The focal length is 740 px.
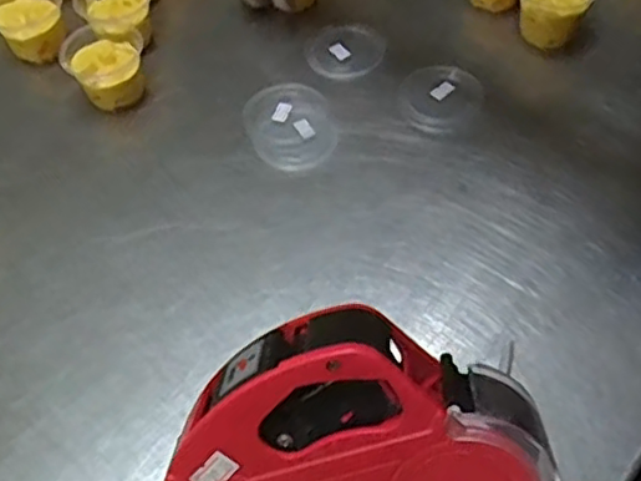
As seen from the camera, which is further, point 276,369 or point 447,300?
point 447,300

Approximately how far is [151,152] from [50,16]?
0.192m

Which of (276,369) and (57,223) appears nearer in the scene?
(276,369)

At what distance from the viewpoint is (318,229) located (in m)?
0.588

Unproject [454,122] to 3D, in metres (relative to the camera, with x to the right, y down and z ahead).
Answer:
(0.117, -0.103, 0.648)

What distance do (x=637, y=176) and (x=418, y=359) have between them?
13.95 inches

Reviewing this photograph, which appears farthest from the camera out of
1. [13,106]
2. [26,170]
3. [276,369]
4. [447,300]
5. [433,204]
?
[13,106]

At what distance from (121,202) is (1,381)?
0.570 ft

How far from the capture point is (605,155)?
0.613 m

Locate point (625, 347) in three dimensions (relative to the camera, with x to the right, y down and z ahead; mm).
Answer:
(210, 73, 513)

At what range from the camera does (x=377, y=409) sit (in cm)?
30.2

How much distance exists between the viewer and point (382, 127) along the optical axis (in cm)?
65.3

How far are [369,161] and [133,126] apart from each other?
0.226m

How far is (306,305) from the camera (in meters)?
0.546

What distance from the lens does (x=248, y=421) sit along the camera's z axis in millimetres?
309

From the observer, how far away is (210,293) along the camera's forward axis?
0.560 m

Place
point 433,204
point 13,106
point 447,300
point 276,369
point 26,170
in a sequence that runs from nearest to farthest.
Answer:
point 276,369 < point 447,300 < point 433,204 < point 26,170 < point 13,106

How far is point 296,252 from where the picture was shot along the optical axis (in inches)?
22.64

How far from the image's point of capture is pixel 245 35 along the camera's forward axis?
779mm

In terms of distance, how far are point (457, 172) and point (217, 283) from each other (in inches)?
8.55

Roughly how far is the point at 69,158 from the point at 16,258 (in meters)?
0.111

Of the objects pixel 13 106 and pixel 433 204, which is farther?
pixel 13 106

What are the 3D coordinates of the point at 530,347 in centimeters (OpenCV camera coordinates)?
(14.5, 7.3, 51.3)
